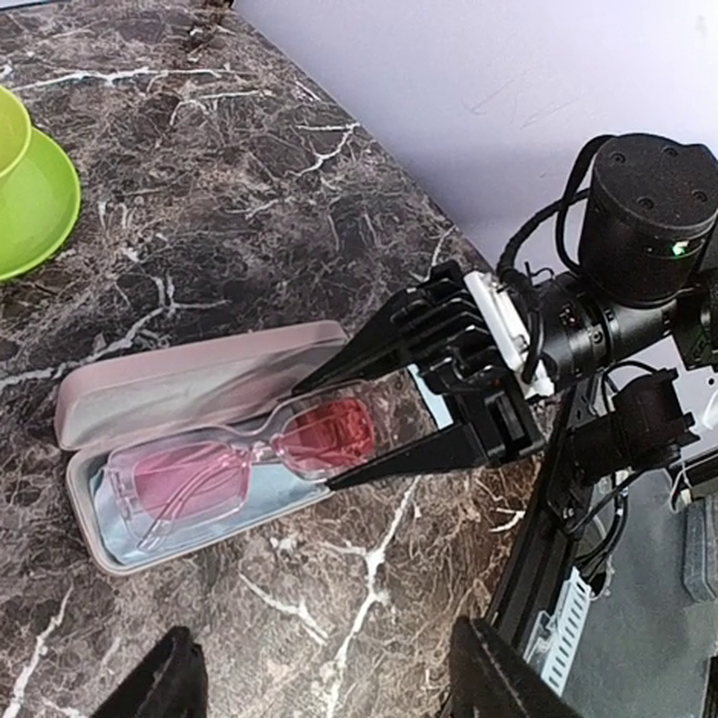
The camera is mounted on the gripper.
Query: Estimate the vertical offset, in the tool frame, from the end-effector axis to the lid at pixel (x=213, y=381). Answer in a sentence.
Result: The gripper's vertical error to the lid at pixel (x=213, y=381), expressed in its own frame, is 2.3 centimetres down.
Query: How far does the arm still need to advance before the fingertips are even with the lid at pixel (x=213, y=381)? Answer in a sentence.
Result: Depth-wise, along the approach, the lid at pixel (x=213, y=381) lies in front of the fingers by 16.9 centimetres.
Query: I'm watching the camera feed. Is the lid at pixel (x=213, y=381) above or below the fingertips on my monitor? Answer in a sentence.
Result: In the frame, the lid at pixel (x=213, y=381) is above the fingertips.
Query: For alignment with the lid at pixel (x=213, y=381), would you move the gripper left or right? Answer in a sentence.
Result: In the photo, the lid at pixel (x=213, y=381) is found to the left of the gripper.
